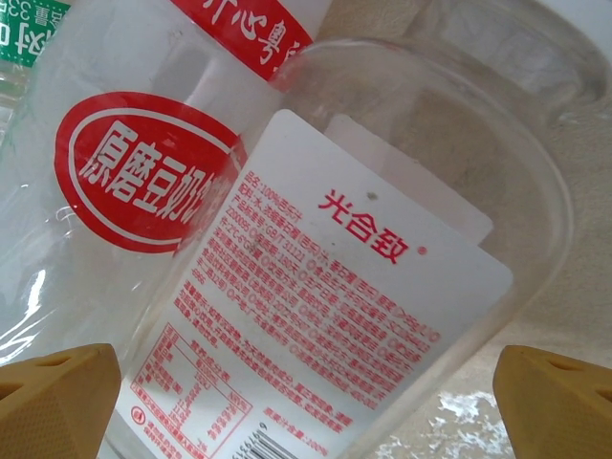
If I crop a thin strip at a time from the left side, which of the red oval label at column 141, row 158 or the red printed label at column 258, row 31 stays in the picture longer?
the red printed label
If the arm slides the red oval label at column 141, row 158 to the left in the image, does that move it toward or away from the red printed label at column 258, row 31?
away from
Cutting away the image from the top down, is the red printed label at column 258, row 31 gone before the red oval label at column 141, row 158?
yes
